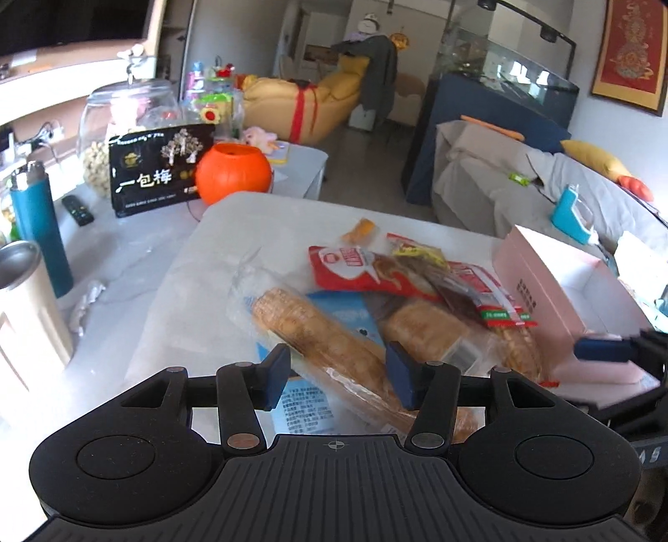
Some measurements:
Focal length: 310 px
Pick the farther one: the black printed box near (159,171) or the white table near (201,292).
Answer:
black printed box
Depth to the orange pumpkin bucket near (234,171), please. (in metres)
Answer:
0.519
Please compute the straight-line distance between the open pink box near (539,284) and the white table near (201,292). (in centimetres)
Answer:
32.8
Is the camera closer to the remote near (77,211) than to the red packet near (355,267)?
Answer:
no
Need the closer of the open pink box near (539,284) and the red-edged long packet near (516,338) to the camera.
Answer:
red-edged long packet
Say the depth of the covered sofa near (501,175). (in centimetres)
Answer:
133.9
